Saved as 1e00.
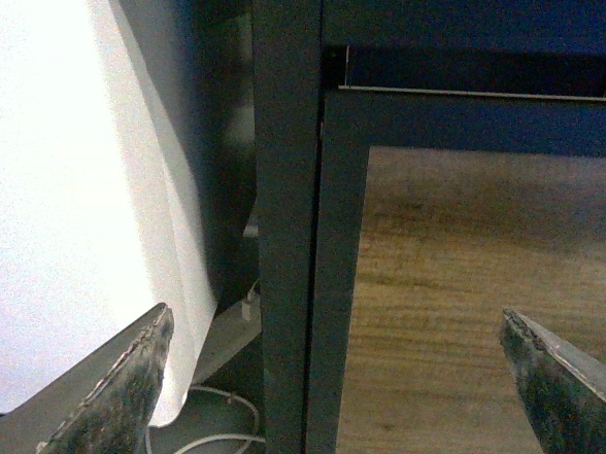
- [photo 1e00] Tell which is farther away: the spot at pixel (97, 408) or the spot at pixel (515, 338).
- The spot at pixel (515, 338)
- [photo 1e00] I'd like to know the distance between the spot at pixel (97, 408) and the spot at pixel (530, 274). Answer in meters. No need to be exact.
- Approximately 0.29 m
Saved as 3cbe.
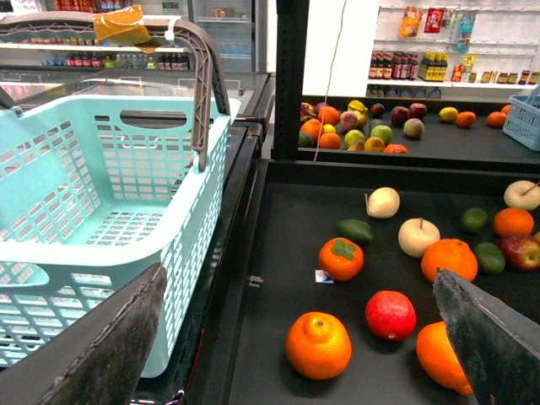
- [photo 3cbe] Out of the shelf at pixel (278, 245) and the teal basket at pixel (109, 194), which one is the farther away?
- The shelf
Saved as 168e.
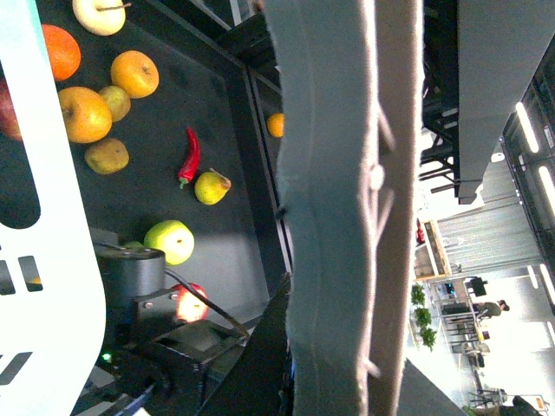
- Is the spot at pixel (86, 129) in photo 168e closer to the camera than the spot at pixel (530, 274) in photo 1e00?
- No
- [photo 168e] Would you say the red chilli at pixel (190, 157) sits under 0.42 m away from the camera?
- No
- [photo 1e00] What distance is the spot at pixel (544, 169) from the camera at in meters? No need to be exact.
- Approximately 0.24 m
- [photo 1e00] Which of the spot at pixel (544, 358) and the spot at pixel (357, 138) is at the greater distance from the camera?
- The spot at pixel (357, 138)
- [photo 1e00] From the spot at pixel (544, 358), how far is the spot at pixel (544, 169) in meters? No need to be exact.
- Approximately 0.19 m
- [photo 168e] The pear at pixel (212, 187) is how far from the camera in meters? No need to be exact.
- Approximately 0.73 m
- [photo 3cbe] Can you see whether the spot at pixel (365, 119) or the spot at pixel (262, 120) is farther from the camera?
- The spot at pixel (365, 119)
